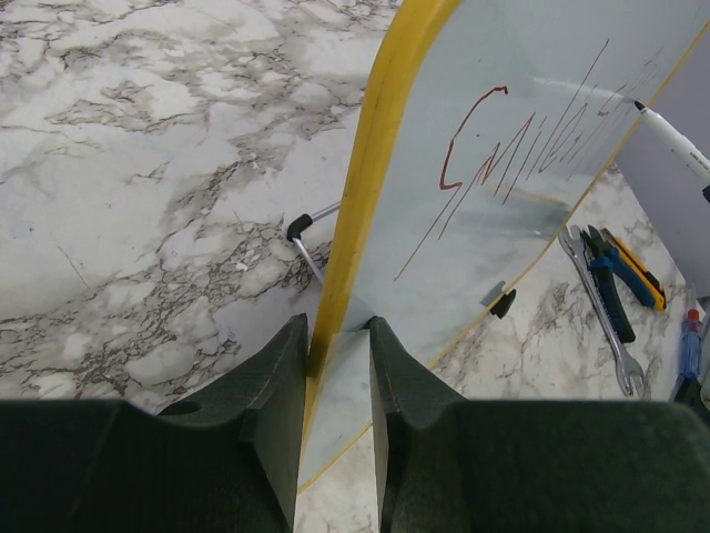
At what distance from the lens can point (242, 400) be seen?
3.12 inches

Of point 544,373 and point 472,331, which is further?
point 544,373

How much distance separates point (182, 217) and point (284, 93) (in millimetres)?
154

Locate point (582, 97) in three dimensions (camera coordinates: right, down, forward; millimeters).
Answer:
(82, -64, 158)

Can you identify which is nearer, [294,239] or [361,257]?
[361,257]

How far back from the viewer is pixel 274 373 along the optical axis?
0.094m

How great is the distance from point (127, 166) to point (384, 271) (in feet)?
0.798

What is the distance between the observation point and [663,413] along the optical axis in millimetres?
34

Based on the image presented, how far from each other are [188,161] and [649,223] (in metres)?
0.699

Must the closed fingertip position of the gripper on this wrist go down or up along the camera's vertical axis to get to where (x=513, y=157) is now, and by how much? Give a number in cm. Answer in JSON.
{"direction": "up", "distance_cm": 5.7}

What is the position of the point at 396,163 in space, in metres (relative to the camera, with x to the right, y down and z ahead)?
(0.008, -0.022, 0.090)

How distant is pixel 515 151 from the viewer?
14.3cm

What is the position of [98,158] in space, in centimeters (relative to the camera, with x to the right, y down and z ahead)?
(-17.1, -7.4, 28.2)

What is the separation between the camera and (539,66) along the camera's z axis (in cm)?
11.1

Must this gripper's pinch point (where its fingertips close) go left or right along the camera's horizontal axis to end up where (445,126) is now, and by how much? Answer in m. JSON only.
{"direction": "right", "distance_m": 0.026}

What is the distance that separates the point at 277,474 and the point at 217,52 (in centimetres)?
36.4

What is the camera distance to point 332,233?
361 millimetres

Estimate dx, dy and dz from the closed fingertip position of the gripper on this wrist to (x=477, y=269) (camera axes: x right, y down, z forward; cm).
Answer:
(6.8, -2.0, 7.4)

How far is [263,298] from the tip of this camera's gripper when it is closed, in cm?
17.5

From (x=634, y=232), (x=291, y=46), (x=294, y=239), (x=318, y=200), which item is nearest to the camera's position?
(x=294, y=239)

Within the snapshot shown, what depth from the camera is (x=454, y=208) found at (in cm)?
13.4

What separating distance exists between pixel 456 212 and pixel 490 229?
0.188 ft

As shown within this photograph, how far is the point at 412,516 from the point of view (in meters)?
0.059

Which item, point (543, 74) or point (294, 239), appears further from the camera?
point (294, 239)

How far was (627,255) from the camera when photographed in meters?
0.591

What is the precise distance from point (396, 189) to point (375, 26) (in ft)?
1.509

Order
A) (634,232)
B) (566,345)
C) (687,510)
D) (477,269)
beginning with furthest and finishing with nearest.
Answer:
1. (634,232)
2. (566,345)
3. (477,269)
4. (687,510)
